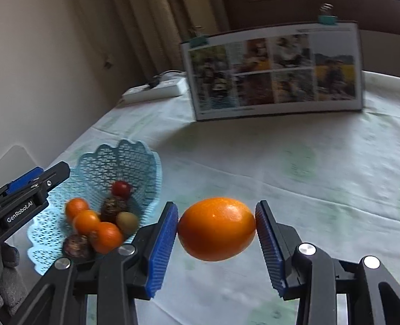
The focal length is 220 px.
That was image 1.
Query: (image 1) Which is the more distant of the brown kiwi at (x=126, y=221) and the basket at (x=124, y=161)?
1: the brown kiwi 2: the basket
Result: 2: the basket
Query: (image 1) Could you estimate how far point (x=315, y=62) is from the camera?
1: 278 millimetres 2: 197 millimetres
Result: 1: 278 millimetres
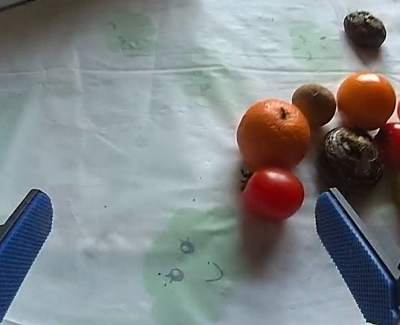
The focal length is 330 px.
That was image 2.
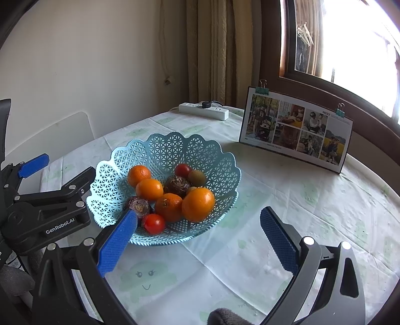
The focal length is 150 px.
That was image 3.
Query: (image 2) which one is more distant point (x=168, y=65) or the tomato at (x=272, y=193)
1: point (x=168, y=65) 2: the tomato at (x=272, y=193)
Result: 1: point (x=168, y=65)
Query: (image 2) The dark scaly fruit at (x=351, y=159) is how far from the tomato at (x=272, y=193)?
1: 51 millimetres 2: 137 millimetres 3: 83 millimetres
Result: 1: 51 millimetres
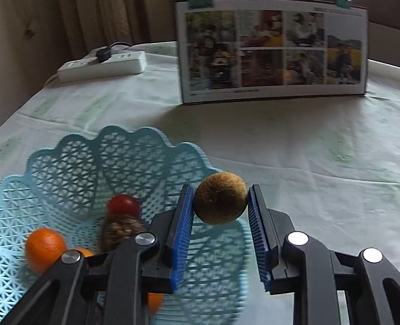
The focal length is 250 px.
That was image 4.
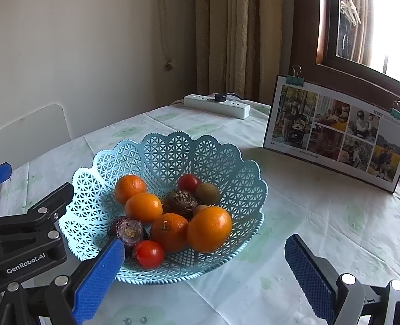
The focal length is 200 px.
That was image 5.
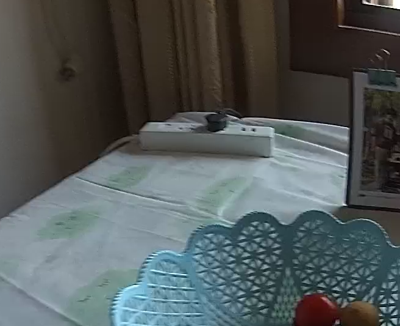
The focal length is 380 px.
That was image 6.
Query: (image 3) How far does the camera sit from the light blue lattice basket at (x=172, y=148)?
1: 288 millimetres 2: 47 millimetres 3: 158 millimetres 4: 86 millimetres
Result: 1: 288 millimetres
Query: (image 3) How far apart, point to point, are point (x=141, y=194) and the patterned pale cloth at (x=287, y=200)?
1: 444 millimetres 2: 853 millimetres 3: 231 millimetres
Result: 3: 231 millimetres
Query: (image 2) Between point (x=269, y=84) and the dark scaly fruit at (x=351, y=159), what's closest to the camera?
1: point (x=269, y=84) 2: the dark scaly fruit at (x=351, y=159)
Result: 2: the dark scaly fruit at (x=351, y=159)
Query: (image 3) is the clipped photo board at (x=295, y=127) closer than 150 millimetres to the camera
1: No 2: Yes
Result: 1: No
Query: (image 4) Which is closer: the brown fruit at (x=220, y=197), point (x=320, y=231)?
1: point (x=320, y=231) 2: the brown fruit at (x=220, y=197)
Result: 2: the brown fruit at (x=220, y=197)
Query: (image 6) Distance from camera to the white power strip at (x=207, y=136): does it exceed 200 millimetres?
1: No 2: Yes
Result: 2: Yes
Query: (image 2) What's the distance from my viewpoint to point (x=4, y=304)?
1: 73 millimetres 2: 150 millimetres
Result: 1: 73 millimetres
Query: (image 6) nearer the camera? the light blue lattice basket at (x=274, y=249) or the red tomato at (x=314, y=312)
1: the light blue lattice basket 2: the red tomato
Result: 2: the red tomato
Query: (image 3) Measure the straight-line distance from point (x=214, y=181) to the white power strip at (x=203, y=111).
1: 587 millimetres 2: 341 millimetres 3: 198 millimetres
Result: 2: 341 millimetres
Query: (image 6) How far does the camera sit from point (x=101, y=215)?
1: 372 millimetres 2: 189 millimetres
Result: 1: 372 millimetres
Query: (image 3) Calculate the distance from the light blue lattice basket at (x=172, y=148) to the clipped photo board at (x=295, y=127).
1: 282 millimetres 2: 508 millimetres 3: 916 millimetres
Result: 1: 282 millimetres
